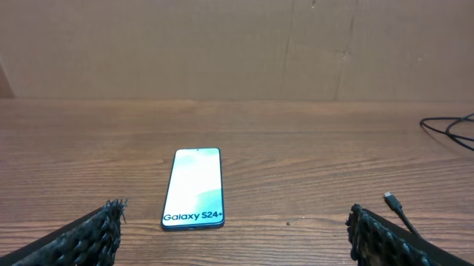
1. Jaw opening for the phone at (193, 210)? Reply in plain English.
About 73 millimetres, judging by the image.
